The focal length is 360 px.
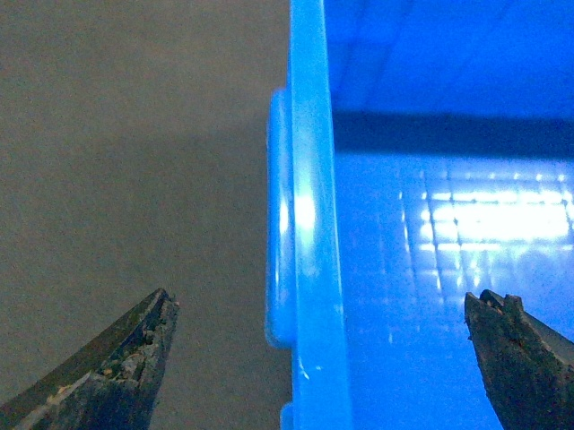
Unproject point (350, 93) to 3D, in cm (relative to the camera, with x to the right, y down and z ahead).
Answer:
(4.6, -11.1, 30.8)

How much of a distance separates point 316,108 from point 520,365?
0.103 m

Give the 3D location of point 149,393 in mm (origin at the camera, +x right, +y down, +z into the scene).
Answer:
(-33, 39, 82)

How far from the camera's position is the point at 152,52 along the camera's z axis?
1.241 feet

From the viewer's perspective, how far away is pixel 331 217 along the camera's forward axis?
4.62 inches

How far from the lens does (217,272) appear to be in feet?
0.924

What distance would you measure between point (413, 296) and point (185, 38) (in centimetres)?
35.0

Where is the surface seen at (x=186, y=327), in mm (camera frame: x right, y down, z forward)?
(-79, 76, 263)

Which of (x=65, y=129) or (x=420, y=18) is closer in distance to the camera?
(x=420, y=18)

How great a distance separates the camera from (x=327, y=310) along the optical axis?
105 millimetres

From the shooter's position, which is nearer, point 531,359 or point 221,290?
point 531,359

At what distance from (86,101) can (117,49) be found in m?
0.074

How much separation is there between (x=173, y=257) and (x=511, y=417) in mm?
248

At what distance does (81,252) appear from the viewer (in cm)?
27.9

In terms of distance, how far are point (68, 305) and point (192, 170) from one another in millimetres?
142

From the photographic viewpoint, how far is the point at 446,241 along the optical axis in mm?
297

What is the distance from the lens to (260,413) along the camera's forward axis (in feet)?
0.802

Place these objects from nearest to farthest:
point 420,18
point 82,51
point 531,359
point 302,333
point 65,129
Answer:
1. point 531,359
2. point 302,333
3. point 420,18
4. point 65,129
5. point 82,51

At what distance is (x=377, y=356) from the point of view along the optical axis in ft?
0.842

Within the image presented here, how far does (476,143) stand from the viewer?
332 millimetres

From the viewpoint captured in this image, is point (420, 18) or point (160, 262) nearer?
point (420, 18)

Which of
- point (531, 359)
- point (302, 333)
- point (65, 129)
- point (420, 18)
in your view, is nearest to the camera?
point (531, 359)

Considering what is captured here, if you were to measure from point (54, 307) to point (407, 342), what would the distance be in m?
0.256
